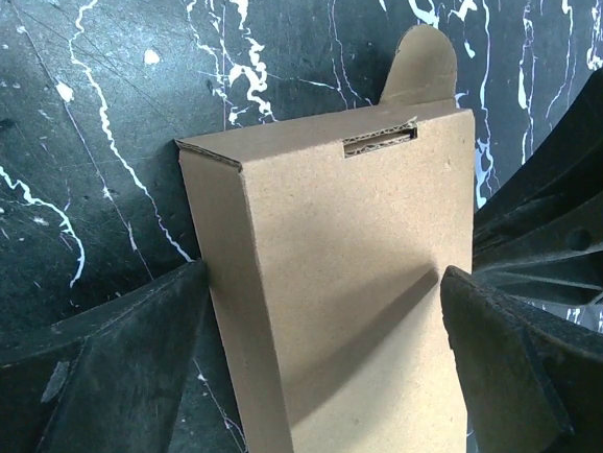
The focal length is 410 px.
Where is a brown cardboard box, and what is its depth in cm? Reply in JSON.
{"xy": [332, 218], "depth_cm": 11.6}
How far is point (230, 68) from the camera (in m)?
0.141
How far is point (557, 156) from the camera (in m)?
0.162
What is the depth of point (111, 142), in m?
0.124
